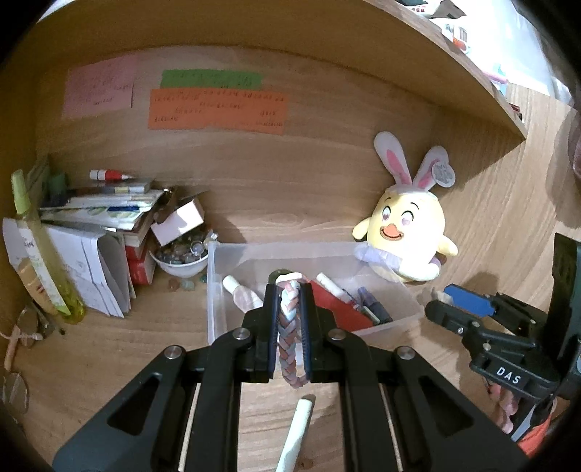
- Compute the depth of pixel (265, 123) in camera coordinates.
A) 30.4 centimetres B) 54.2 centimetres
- A
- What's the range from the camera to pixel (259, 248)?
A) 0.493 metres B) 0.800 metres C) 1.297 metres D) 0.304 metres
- D
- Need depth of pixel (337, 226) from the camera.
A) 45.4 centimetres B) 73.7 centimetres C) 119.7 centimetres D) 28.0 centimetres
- A
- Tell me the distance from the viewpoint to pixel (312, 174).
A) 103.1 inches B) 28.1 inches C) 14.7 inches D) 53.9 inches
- C
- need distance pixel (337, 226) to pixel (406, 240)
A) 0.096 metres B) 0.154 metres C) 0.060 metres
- B
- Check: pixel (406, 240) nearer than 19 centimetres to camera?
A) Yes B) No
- B
